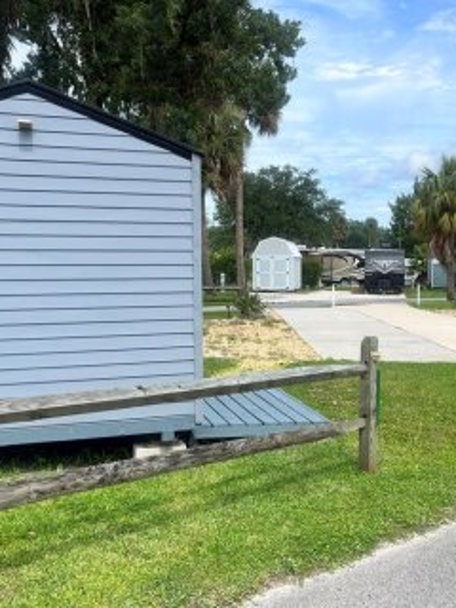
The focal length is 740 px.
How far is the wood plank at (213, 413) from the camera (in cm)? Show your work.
Edges: (215, 397), (215, 425)
True size ≈ 26.1 cm
Apparent size = 425 − 397 = 28 px
Distance from the camera = focal length × true size / apparent size = 740 × 26.1 / 28 = 689.8 cm
